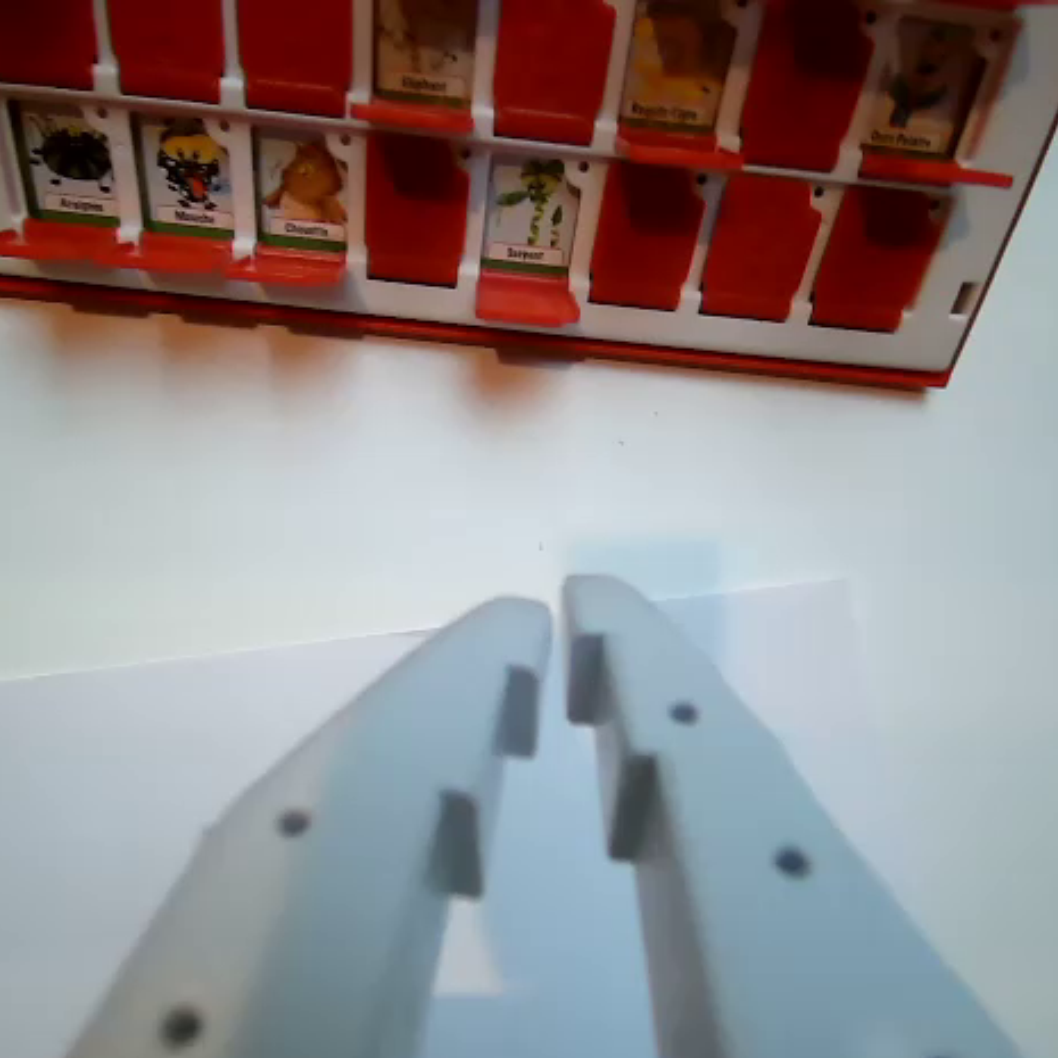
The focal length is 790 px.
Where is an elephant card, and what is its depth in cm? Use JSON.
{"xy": [428, 46], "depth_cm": 19.7}
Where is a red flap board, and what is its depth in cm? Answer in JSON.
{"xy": [422, 326], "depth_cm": 23.4}
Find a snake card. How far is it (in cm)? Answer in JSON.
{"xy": [531, 215], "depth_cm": 21.9}
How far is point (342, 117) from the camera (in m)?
0.202
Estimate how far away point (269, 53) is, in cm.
19.4
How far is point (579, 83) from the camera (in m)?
0.197
